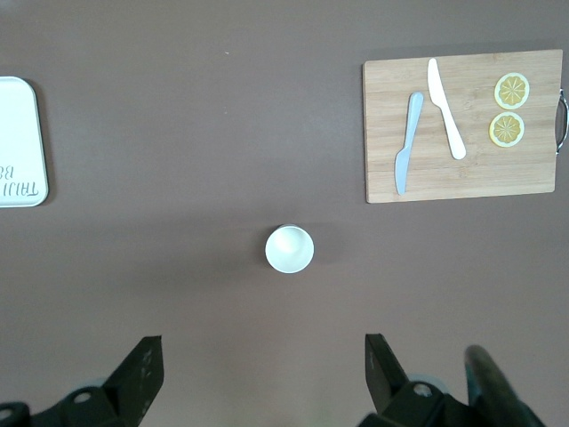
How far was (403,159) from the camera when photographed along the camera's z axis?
1.957 feet

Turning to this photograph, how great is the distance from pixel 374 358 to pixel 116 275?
61.6cm

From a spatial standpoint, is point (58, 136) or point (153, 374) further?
point (58, 136)

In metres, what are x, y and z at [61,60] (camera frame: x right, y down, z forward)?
(-0.383, -0.264, 0.581)

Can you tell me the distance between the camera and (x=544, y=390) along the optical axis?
2.210 feet

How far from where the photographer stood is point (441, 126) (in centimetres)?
58.9

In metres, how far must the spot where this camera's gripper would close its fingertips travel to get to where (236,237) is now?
0.470

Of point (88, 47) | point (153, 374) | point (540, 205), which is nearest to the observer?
point (153, 374)

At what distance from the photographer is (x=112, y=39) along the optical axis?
57.7 cm

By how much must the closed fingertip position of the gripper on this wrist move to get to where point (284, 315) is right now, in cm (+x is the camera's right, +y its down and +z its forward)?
(0.8, 13.0, 48.5)

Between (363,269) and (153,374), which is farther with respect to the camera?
(363,269)

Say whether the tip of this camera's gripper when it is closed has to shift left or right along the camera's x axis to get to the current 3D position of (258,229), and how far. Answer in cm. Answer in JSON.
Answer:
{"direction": "left", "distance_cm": 4.0}

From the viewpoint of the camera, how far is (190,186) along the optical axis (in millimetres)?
613

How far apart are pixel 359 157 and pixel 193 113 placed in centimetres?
30.1

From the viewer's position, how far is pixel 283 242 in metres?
0.608

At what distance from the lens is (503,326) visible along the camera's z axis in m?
0.654

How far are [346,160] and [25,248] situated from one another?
1.991ft

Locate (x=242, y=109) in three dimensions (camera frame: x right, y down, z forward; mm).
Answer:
(-77, -182, 595)

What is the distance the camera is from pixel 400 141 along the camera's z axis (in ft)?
1.945

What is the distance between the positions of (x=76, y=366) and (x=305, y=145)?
1.990 ft

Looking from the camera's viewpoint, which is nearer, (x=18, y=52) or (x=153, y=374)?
(x=153, y=374)

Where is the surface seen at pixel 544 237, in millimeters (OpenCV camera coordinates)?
(476, 41, 629)

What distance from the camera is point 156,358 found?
0.466 feet

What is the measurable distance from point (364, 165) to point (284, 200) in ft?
0.515

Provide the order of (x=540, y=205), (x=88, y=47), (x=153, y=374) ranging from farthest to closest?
(x=540, y=205) > (x=88, y=47) > (x=153, y=374)

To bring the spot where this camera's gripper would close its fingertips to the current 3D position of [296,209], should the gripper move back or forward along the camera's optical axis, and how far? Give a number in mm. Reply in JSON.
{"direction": "forward", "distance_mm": 457}

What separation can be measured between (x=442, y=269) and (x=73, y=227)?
68.3cm
